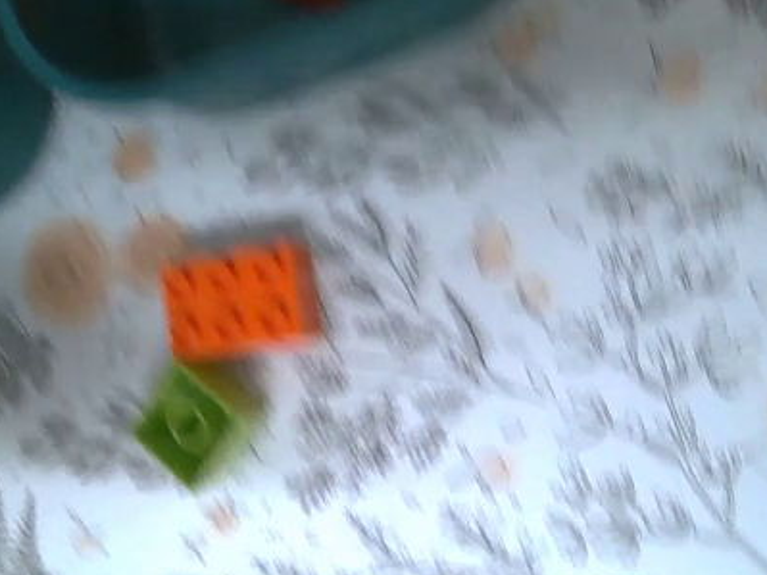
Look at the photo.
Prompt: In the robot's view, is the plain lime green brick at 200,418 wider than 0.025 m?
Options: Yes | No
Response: Yes

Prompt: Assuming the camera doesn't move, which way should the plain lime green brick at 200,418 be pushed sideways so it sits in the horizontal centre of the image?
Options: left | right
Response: right

